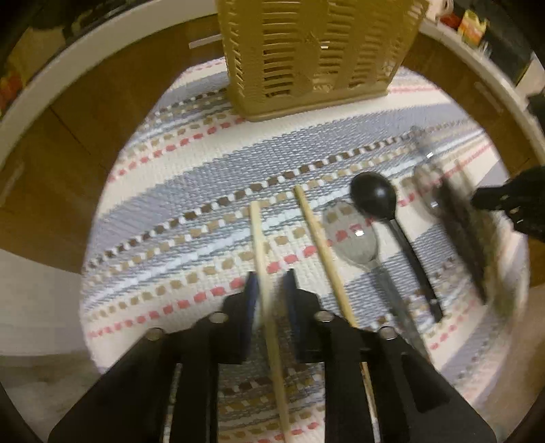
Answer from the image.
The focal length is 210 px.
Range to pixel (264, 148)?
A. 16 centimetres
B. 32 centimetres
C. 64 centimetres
A
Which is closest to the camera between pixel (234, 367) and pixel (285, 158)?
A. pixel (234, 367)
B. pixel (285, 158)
A
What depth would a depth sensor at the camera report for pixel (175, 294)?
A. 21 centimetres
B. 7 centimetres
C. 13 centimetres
C
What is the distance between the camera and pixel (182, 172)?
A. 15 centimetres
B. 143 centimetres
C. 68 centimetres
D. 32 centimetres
A
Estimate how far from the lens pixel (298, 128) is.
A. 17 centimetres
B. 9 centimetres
A
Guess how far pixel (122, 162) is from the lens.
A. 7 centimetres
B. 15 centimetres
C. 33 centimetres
B
